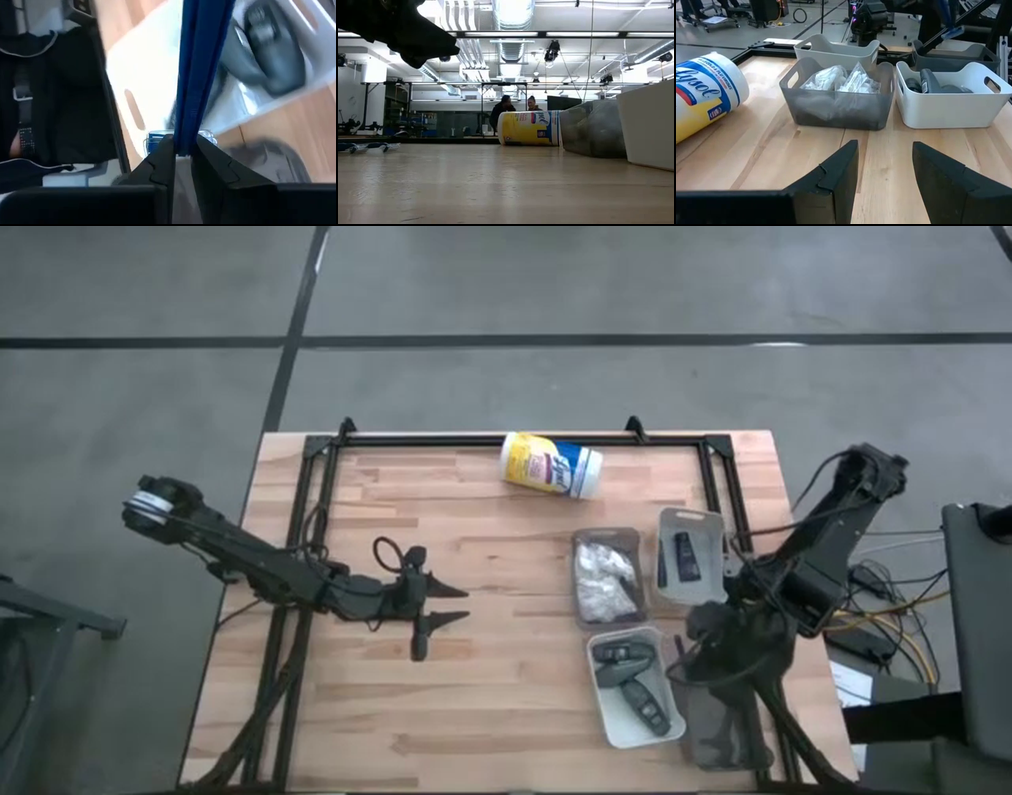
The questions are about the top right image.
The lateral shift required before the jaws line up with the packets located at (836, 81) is 7.1 centimetres to the left.
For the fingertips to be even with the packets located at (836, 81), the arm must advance 28.7 centimetres.
